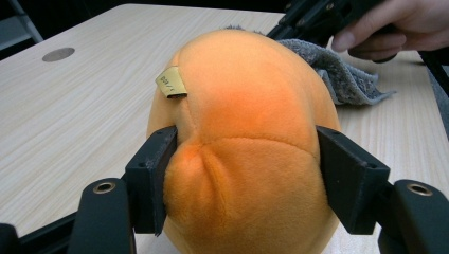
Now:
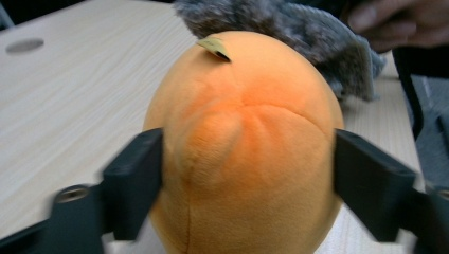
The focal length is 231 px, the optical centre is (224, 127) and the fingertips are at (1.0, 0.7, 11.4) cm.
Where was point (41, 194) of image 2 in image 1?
[85, 183]
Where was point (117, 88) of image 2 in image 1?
[144, 87]
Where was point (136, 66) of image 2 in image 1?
[160, 66]
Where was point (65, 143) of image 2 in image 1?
[101, 138]
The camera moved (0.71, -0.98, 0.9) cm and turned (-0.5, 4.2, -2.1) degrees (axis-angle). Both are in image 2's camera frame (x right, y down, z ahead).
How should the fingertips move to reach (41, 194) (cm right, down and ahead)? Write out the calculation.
In image 1: (85, 183)
Lens distortion: small
Without the rotation = (85, 183) rotated by (0.5, -4.2, 2.1) degrees = (59, 178)
Shift in x = 59 − 41 = 18 px
Pixels from centre = 59 − 224 = -165 px
Depth = (focal length × move right − pixels from centre × move ahead) ÷ shift = (231 × 0.71 − (-165) × 0.9) ÷ 18 = (164.01 − (-148.5)) ÷ 18 = 312.51 ÷ 18 = 17.4 cm
Right of the camera ≈ -14.0 cm
Down from the camera ≈ 5.1 cm
From the fingertips = (right, down, depth) − fingertips = (-14.0, 5.1, 17.4) − (1.0, 0.7, 11.4) = (-15.0, 4.4, 6.0) cm
Would closing now pinch that exact spot? no
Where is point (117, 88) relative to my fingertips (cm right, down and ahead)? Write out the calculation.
In image 1: (144, 87)
Lens distortion: small
Without the rotation = (144, 87) rotated by (0.5, -4.2, 2.1) degrees = (126, 80)
Shift in x = 126 − 117 = 9 px, too small to triangulate
Depth by eye ≈ 27.1 cm
Right of the camera = (x − centre x) × depth ÷ focal length = (117 − 224) × 27.1 ÷ 231 = -12.6 cm
Down from the camera = (y − centre y) × depth ÷ focal length = (88 − 127) × 27.1 ÷ 231 = -4.6 cm
From the fingertips = (right, down, depth) − fingertips = (-12.6, -4.6, 27.1) − (1.0, 0.7, 11.4) = (-13.6, -5.3, 15.7) cm
Would closing now pinch that exact spot? no
